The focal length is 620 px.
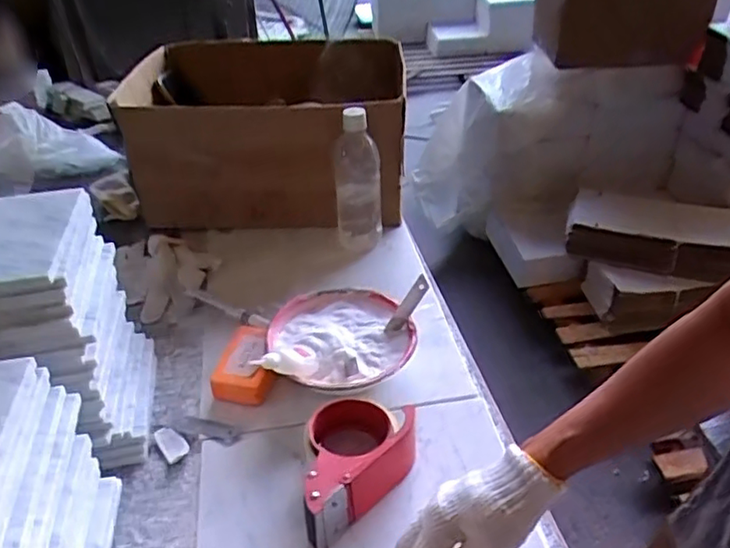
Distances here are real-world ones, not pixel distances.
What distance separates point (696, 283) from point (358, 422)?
1.413 meters

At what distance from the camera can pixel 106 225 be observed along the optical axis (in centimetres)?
101.2

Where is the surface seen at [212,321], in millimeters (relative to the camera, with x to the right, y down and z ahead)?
(-201, 62, 812)

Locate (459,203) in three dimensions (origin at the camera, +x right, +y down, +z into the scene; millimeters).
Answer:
(325, -242, 2112)

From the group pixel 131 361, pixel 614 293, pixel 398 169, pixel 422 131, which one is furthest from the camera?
pixel 422 131

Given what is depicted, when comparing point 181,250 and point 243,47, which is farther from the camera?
point 243,47

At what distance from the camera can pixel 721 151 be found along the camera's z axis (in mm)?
1760

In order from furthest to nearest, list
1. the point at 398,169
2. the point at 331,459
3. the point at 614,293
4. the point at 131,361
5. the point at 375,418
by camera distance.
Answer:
the point at 614,293 → the point at 398,169 → the point at 131,361 → the point at 375,418 → the point at 331,459

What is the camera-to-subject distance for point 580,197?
6.143 feet

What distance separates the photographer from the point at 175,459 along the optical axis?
0.639m

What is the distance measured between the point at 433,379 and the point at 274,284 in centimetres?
32.4

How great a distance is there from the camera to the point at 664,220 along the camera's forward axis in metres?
1.741

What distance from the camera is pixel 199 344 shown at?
0.784 m

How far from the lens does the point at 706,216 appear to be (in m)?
1.736

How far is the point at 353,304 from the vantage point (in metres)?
0.752

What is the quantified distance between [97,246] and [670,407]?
555 mm

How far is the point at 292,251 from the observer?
3.038ft

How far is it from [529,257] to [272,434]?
53.43 inches

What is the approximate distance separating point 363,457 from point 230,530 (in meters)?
0.140

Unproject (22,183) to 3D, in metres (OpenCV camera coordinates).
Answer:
(-0.647, -0.171, 1.163)

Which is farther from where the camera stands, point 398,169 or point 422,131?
point 422,131

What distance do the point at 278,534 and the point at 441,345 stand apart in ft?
0.989
